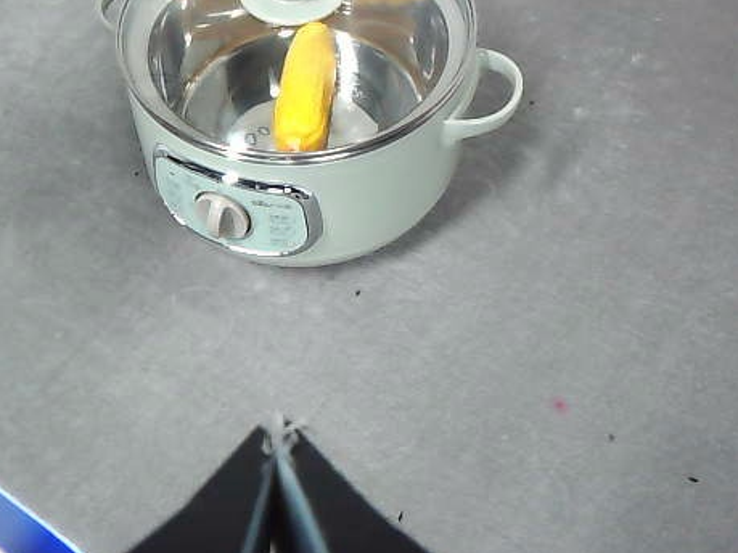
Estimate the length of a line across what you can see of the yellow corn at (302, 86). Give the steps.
Actual span ≈ 3.9 cm
Edges: (281, 83), (333, 91)
Apparent span = √((333 − 281)² + (91 − 83)²) = 53 px
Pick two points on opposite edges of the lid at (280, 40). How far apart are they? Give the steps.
Actual span ≈ 23.9 cm
Edges: (118, 40), (473, 40)
Apparent span = 473 − 118 = 355 px
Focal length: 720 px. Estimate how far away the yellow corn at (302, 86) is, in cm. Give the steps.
Depth = focal length × actual span / apparent span = 720 × 3.9 / 53 = 53.0 cm
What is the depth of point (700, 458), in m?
0.468
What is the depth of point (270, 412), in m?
0.501
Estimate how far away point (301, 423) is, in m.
0.496
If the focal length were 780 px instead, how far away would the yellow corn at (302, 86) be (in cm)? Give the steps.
Depth = focal length × actual span / apparent span = 780 × 3.9 / 53 = 57.4 cm
